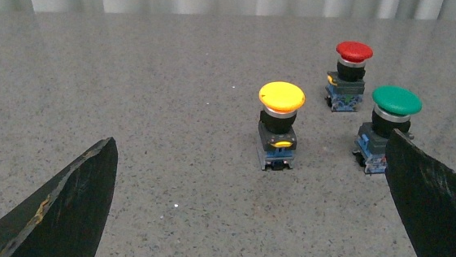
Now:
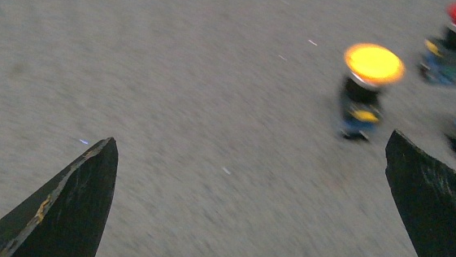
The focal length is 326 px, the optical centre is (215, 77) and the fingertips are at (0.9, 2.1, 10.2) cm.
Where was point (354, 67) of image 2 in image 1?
[266, 102]
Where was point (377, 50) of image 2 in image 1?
[283, 84]
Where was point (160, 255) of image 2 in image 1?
out of view
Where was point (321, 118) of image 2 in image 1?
[247, 153]
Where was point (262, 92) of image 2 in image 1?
[191, 137]
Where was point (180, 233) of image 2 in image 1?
out of view
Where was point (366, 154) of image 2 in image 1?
[290, 180]
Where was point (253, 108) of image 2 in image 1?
[183, 153]
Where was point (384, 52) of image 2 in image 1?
[288, 85]
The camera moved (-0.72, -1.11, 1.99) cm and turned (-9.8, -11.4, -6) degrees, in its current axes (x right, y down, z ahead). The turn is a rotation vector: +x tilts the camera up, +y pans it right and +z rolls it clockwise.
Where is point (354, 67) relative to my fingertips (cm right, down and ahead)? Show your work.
Same point in image 1: (266, 102)
Lens distortion: small, but there's too little parallax to triangulate reliably
Estimated depth ≈ 24.1 cm
Right of the camera = (x - centre x) × depth / focal length = (354 - 215) × 24.1 / 326 = 10.3 cm
Down from the camera = (y - centre y) × depth / focal length = (67 - 77) × 24.1 / 326 = -0.7 cm
Offset = (right, down, depth) - fingertips = (10.3, -0.7, 24.1) - (0.9, 2.1, 10.2) = (9.4, -2.8, 13.9) cm
Between the fingers? no
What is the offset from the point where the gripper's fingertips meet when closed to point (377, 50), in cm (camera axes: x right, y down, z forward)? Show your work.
Same point in image 1: (283, 84)
Lens distortion: small
Corrected for the turn = (283, 84) rotated by (9.8, 11.4, 6) degrees = (357, 38)
Disparity in x = 357 - 377 = -20 px
Pixels from centre = 357 - 215 = 142 px
Depth = (focal length × move right - pixels from centre × move ahead) / disparity = (326 × (-0.72) - 142 × 1.99) / (-20) = (-234.72 - 282.58) / (-20) = -517.3 / (-20) = 25.9 cm
Right of the camera = (x - centre x) × depth / focal length = (377 - 215) × 25.9 / 326 = 12.9 cm
Down from the camera = (y - centre y) × depth / focal length = (50 - 77) × 25.9 / 326 = -2.1 cm
Offset = (right, down, depth) - fingertips = (12.9, -2.1, 25.9) - (0.9, 2.1, 10.2) = (12.0, -4.2, 15.7) cm
Between the fingers? no
